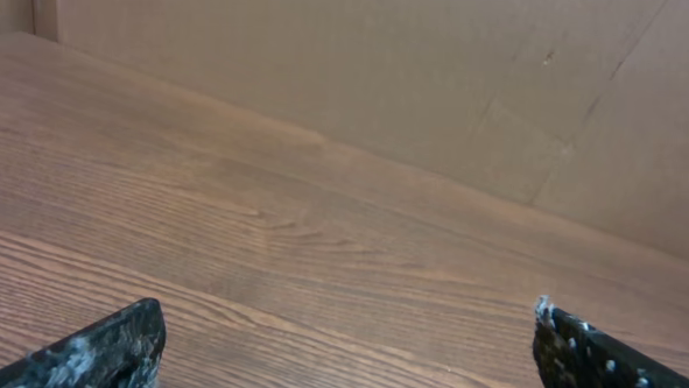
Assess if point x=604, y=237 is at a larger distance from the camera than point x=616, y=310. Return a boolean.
True
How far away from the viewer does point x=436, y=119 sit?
0.593 m
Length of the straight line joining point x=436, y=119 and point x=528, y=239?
0.226 m
